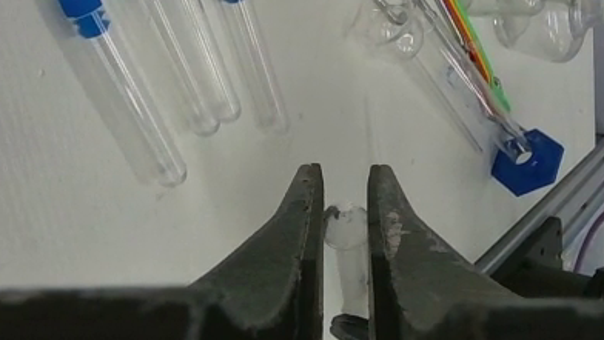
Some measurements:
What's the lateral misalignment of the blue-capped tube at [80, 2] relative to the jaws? left by 88 mm
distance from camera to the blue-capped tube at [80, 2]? 198 mm
